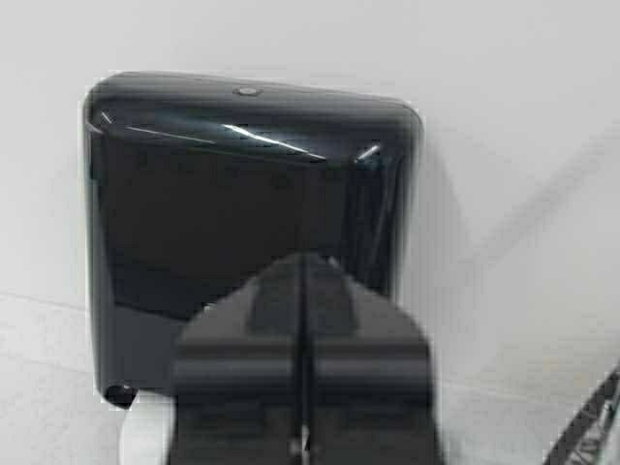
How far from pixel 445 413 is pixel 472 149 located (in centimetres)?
31.0

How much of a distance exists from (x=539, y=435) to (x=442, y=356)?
0.144m

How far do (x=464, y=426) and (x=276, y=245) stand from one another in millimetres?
363

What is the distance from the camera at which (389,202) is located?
21.20 inches

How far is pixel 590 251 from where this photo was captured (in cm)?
66.1

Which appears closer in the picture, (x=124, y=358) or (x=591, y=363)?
(x=124, y=358)

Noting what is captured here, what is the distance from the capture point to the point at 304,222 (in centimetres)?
53.3

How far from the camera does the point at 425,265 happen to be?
2.301ft

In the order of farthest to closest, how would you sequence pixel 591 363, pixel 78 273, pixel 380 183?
pixel 78 273 → pixel 591 363 → pixel 380 183

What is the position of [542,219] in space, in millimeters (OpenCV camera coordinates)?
(236, -32, 659)

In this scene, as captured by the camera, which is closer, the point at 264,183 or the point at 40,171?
the point at 264,183

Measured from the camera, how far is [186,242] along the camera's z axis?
56.0cm

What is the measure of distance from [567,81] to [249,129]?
0.308 m

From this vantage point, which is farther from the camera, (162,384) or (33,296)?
(33,296)

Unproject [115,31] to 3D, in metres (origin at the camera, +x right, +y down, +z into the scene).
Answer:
(-0.206, -0.230, 0.672)

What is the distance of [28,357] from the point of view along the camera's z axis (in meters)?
0.870

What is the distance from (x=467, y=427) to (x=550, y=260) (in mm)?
223

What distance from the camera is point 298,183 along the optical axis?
0.523 m

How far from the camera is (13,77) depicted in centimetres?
71.7

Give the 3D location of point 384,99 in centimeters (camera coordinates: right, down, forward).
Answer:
(6.8, -14.4, 60.8)

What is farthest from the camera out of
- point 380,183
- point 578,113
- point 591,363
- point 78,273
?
point 78,273

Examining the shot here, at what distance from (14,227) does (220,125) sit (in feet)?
1.320

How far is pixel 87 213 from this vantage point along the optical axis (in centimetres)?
58.8
